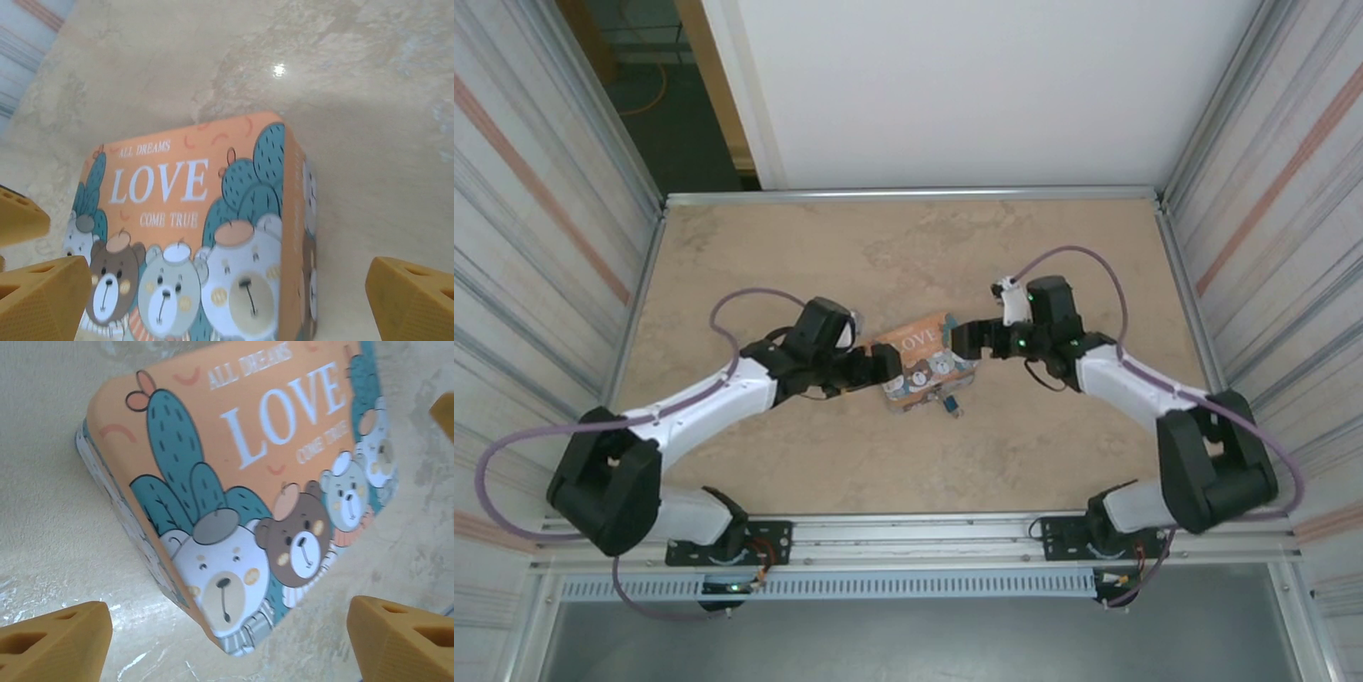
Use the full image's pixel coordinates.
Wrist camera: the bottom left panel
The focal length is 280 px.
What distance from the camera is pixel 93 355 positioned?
149mm

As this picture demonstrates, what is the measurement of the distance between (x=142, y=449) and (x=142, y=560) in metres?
0.09

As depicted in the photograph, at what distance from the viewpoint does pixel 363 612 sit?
84 millimetres

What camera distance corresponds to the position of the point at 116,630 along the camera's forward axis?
0.551 feet

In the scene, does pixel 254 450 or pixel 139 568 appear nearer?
pixel 254 450

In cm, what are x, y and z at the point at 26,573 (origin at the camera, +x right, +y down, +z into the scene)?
(-10.0, 3.2, 14.0)

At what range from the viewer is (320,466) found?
15.1 centimetres

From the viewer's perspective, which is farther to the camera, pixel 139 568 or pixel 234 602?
pixel 139 568

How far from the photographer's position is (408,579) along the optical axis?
15.87 inches

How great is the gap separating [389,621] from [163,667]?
6.44 inches

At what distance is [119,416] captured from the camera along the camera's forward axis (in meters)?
0.09

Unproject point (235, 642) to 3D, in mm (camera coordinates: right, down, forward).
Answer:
(5, 60, 127)

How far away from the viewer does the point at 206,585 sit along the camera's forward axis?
115 millimetres

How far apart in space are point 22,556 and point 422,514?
483mm

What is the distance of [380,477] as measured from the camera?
18.9 cm

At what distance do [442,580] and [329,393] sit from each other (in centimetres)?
50.0
